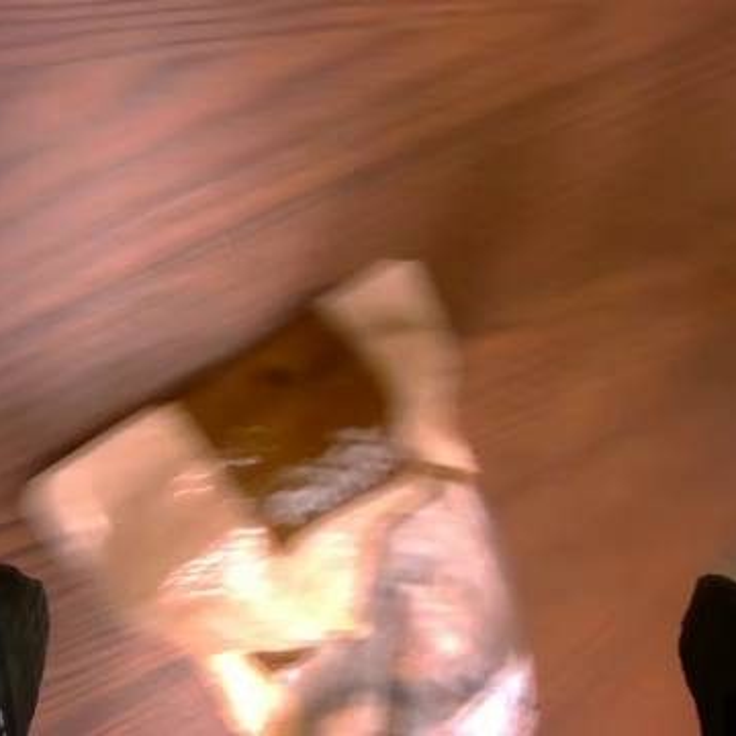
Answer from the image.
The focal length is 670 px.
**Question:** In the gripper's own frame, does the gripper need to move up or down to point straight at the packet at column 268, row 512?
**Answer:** Move the gripper down.

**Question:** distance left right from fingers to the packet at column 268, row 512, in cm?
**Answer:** Roughly 2.5 centimeters left.

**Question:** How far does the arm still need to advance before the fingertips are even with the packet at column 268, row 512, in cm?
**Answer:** Around 8.7 centimeters forward.

